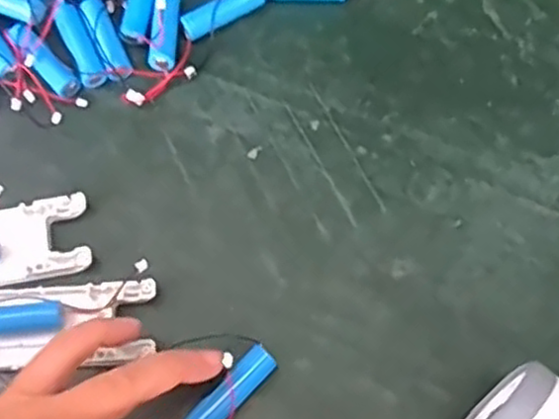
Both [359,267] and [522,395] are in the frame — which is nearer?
[522,395]

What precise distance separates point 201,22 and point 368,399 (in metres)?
0.22

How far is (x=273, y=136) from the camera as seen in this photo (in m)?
0.39

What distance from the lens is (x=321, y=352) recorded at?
342 millimetres

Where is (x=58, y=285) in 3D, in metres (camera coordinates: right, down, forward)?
(-0.110, 0.038, 0.349)

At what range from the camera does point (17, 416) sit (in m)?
0.27

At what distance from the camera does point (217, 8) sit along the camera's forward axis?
0.40m

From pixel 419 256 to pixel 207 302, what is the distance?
0.11m

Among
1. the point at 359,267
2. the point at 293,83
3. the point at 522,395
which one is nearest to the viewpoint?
the point at 522,395

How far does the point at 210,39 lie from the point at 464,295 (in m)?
0.20

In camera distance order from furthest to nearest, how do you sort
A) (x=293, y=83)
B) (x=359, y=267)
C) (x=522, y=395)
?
(x=293, y=83)
(x=359, y=267)
(x=522, y=395)

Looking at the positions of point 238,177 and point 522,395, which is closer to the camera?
point 522,395

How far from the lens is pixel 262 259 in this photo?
1.182ft

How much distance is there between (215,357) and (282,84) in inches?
6.38

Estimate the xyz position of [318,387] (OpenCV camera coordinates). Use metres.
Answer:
(0.018, 0.086, 0.337)

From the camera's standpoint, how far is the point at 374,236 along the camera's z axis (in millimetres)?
364

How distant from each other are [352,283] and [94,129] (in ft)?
0.54

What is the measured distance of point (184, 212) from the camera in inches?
14.53

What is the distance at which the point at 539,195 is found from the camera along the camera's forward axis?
37.3 cm

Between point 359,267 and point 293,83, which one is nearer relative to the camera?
point 359,267

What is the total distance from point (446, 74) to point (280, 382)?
0.20m

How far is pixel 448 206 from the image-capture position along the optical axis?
14.64 inches

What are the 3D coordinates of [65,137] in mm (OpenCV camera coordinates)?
(-116, -39, 383)
